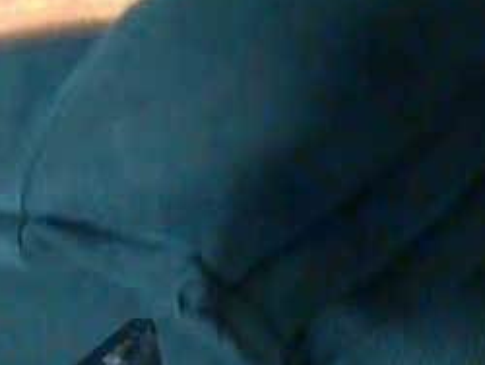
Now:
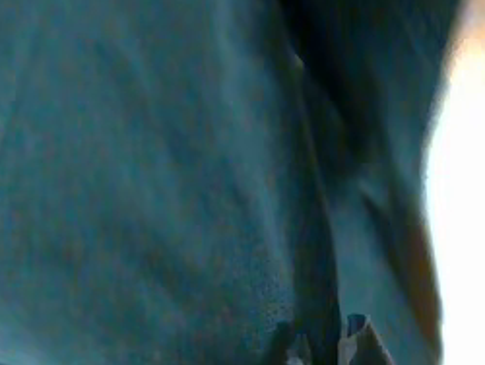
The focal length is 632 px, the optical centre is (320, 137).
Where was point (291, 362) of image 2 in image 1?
on the gripper
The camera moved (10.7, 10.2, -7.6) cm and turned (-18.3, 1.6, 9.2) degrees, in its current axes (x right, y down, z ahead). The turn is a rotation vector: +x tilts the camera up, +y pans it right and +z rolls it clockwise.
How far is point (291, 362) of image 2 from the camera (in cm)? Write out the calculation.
Same point in image 1: it moves with the camera, so can't triangulate
Depth ≈ 7.9 cm
